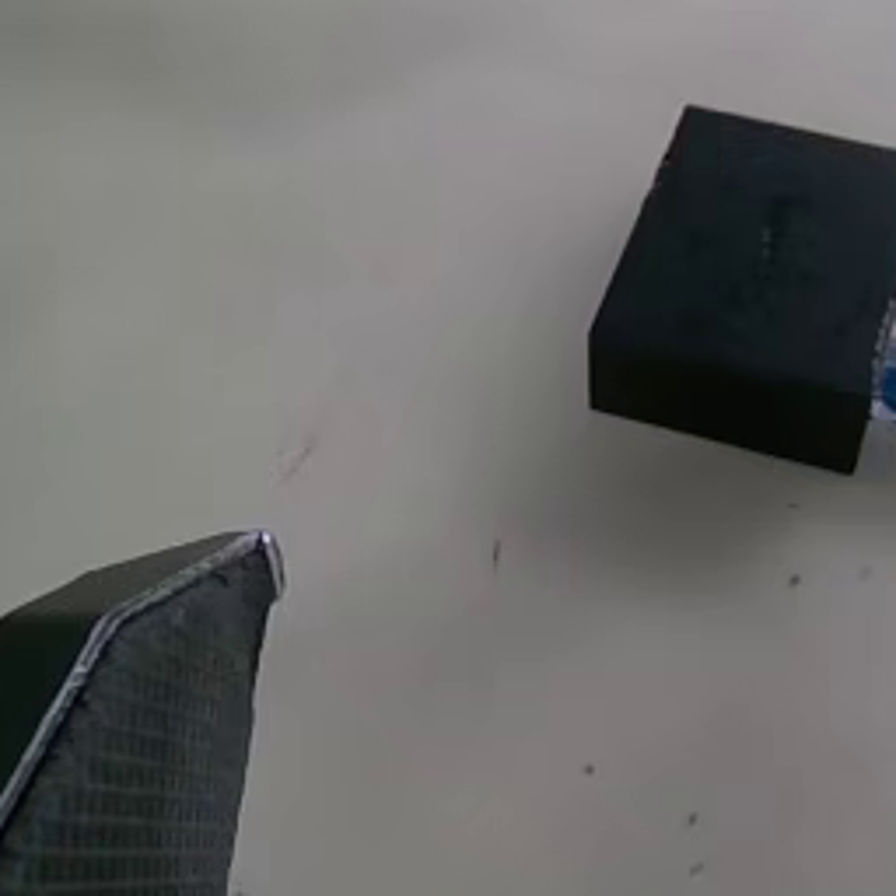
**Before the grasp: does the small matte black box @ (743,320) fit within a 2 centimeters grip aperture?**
Nope.

